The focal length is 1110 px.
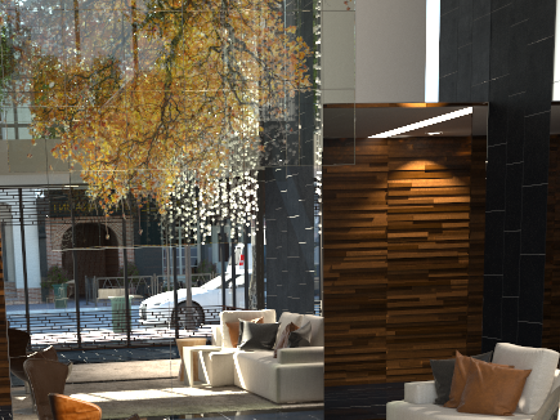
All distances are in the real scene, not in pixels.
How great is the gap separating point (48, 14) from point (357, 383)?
633cm

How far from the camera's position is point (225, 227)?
8.93m

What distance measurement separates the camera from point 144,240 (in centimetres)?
874

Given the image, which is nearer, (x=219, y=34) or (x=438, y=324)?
(x=219, y=34)

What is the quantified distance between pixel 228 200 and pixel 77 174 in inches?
46.7

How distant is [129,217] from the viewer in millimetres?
8713

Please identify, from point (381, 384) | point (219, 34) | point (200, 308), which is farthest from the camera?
point (381, 384)

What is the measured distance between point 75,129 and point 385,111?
3.41m

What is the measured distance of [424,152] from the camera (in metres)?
13.6

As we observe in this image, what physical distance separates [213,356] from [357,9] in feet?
10.3

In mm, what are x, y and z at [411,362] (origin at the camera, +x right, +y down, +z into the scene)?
(1578, 1795, 13462)

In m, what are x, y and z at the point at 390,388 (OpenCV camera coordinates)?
(1.28, 2.00, 12.82)

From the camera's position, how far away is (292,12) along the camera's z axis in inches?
360

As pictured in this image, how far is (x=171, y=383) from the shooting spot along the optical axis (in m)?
9.68

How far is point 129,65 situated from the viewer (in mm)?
8763

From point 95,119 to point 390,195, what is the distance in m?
5.48

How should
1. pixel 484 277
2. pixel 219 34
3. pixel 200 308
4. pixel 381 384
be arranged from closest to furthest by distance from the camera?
pixel 219 34
pixel 200 308
pixel 484 277
pixel 381 384

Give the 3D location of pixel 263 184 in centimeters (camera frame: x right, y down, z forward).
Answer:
(-15, -20, 998)

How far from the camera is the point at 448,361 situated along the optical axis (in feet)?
27.5

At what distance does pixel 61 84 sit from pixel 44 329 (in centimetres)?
206

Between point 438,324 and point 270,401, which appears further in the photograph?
point 438,324

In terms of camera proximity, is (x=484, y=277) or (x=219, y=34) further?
(x=484, y=277)

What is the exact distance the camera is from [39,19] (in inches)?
338
